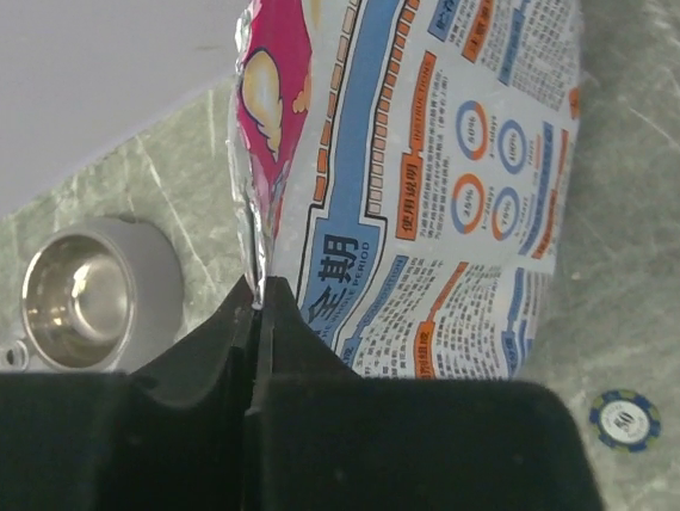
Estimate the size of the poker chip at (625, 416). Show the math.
True size ≈ 4.1 cm
Edges: (625, 389), (625, 451)
Apparent size = 451 - 389 = 62 px
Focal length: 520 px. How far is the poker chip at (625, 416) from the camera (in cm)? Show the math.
Depth = focal length * true size / apparent size = 520 * 4.1 / 62 = 34.4 cm
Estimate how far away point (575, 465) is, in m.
0.031
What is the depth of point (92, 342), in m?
0.498
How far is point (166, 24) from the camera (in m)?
0.395
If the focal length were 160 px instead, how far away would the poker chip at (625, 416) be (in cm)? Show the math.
Depth = focal length * true size / apparent size = 160 * 4.1 / 62 = 10.6 cm
